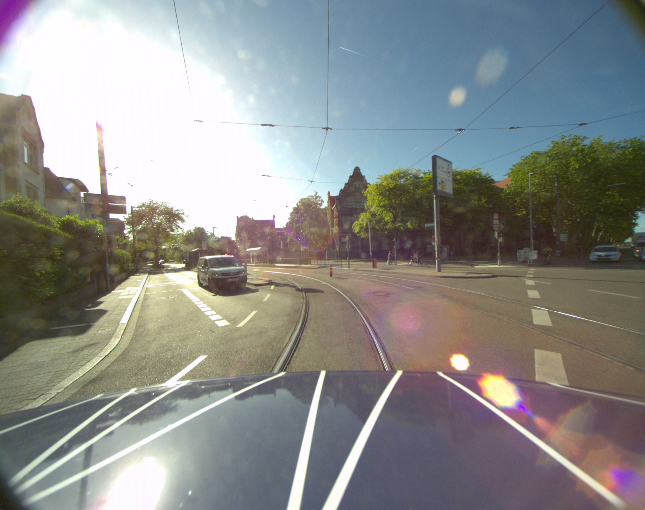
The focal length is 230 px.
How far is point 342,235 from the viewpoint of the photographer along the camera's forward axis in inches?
1980

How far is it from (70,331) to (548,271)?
988 inches

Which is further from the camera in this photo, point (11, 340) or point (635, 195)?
point (635, 195)

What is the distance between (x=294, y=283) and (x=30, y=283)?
1013 cm

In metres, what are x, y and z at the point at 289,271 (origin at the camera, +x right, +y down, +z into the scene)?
(-3.66, 1.46, 23.99)

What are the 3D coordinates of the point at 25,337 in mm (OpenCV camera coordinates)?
(-6550, 1755, 4967)

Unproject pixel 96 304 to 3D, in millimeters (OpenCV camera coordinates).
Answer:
(-9387, 1919, 9345)

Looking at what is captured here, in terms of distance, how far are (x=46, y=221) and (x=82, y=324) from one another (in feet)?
15.2

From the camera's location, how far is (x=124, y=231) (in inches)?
502

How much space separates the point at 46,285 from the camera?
18.4ft

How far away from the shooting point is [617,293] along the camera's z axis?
7.71m

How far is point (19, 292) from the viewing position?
463 centimetres

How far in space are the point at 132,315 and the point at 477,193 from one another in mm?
40729

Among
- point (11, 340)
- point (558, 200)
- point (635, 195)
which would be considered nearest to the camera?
point (11, 340)

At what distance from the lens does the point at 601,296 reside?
727 centimetres

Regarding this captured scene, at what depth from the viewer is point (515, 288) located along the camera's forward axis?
30.8ft

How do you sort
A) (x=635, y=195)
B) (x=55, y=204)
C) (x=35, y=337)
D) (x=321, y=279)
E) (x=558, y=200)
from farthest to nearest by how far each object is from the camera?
1. (x=635, y=195)
2. (x=558, y=200)
3. (x=55, y=204)
4. (x=321, y=279)
5. (x=35, y=337)

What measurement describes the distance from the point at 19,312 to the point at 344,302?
787cm

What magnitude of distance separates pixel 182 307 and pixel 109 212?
987 centimetres

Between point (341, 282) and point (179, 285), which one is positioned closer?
point (341, 282)

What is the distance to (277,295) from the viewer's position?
9.82 metres

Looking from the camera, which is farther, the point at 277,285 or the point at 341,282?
the point at 341,282

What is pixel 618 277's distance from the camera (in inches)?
471
